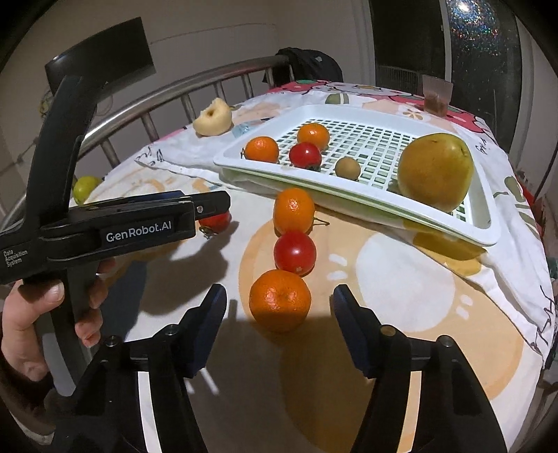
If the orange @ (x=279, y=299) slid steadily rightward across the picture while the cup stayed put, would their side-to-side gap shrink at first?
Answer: yes
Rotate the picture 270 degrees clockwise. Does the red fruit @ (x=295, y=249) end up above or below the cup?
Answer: below
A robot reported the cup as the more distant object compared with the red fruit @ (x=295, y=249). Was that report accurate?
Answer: yes
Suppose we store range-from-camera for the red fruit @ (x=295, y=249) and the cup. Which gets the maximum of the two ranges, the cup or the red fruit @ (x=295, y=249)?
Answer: the cup
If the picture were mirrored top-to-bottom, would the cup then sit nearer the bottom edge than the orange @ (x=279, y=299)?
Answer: yes
